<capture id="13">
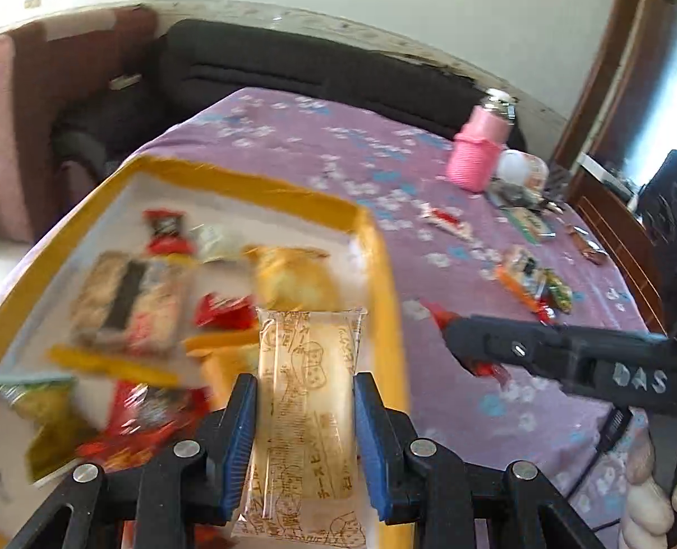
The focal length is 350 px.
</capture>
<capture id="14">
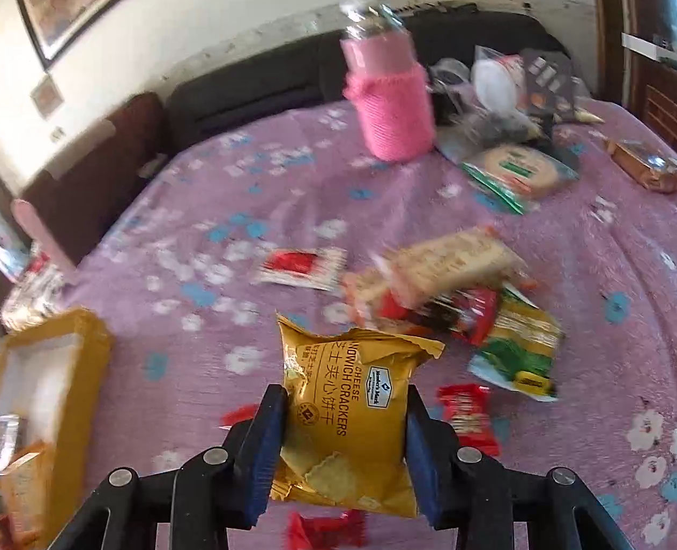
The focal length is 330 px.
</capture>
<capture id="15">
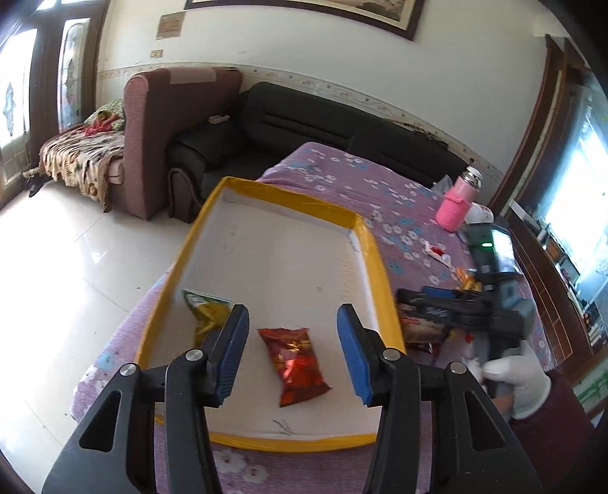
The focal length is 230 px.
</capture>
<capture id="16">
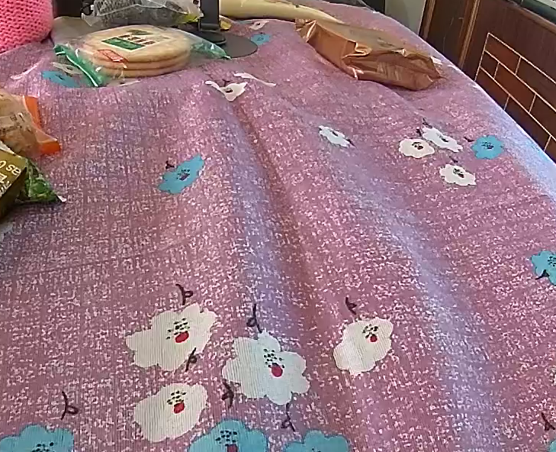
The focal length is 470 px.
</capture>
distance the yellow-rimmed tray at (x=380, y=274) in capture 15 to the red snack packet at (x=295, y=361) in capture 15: 16 cm
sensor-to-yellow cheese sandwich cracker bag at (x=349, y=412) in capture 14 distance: 9 cm
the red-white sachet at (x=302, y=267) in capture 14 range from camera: 25 cm
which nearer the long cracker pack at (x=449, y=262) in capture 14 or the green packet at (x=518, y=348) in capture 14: The green packet
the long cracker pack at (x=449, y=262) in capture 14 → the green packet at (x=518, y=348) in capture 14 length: 6 cm
